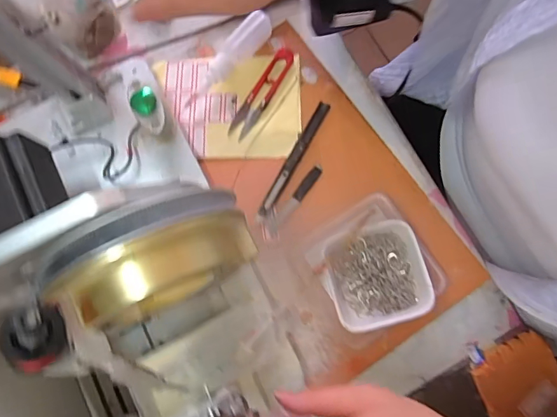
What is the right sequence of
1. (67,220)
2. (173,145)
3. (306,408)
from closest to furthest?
(67,220)
(306,408)
(173,145)

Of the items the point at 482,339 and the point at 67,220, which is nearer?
the point at 67,220

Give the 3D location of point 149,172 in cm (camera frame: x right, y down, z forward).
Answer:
(-11.8, -3.3, 40.4)

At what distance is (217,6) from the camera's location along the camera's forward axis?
300 millimetres

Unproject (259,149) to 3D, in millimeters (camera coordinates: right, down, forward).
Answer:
(-19, -58, 420)

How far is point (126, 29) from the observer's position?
46.3 centimetres

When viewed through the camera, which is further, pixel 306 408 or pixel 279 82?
pixel 279 82

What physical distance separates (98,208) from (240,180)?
220mm

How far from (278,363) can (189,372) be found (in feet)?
0.243

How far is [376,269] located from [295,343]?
0.097m

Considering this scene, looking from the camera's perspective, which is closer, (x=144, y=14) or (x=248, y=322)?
(x=144, y=14)

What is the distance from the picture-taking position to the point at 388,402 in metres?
0.255

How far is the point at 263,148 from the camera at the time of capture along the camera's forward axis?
0.420m

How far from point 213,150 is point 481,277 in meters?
0.275

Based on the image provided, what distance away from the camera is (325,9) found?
1.185 feet

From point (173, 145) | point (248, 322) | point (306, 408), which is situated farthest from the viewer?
point (173, 145)

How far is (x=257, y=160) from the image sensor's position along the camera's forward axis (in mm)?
423

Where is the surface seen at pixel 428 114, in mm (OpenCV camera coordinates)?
(174, -109, 496)

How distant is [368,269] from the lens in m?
0.376

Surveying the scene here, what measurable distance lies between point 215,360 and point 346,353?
0.113m

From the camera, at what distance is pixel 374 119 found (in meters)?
0.422

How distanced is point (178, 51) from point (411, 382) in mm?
392

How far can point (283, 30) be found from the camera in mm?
448
